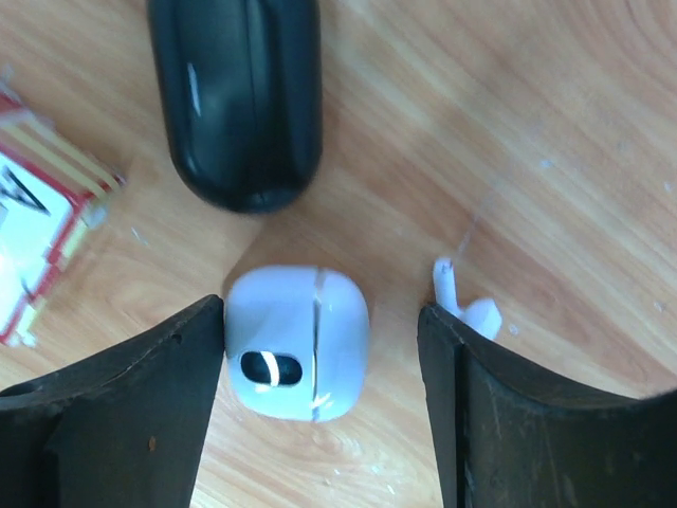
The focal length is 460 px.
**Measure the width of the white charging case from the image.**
Best guess: 45 mm.

